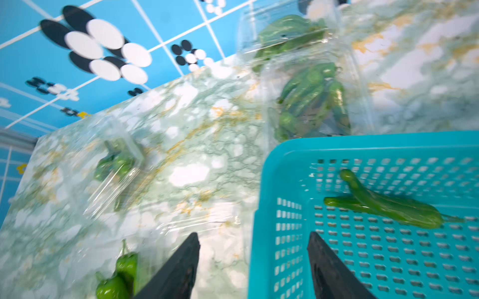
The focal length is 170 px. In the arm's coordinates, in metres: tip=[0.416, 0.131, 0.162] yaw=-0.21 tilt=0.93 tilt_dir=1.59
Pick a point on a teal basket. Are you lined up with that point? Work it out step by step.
Teal basket: pixel (408, 262)
Where the gripper would land if lowered vertically: (265, 238)
Offset right in the image ≈ 0.132 m
Offset up in the image ≈ -0.023 m
Image right, in the arm's axes = (cos(yaw), sin(yaw)) = (cos(-0.21), sin(-0.21)) = (0.978, -0.208)
Image up, in the arm's axes = (-sin(yaw), cos(yaw)) = (0.208, 0.978)
Move = offset right * image right + offset up * image up = 0.132 * (0.978, -0.208) + (-0.023) * (0.208, 0.978) = (0.124, -0.050) m
Goal = tip + move = (0.416, 0.131) + (0.124, -0.050) = (0.540, 0.081) m
Length of the move = sqrt(0.124^2 + (-0.050)^2) = 0.134 m
Lined up (within 0.02 m)? 0.134 >= 0.02, so no
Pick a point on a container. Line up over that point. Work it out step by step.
Container: pixel (103, 159)
Where the gripper would land if lowered vertically: (265, 238)
Offset right in the image ≈ -0.300 m
Offset up in the image ≈ 0.110 m
Image right, in the arm's axes = (cos(yaw), sin(yaw)) = (cos(-0.21), sin(-0.21)) = (0.978, -0.208)
Image up, in the arm's axes = (-sin(yaw), cos(yaw)) = (0.208, 0.978)
Move = offset right * image right + offset up * image up = -0.300 * (0.978, -0.208) + 0.110 * (0.208, 0.978) = (-0.271, 0.170) m
Goal = tip + move = (0.416, 0.131) + (-0.271, 0.170) = (0.145, 0.301) m
Length of the move = sqrt((-0.271)^2 + 0.170^2) = 0.320 m
Already lined up (within 0.02 m)? 0.320 >= 0.02, so no
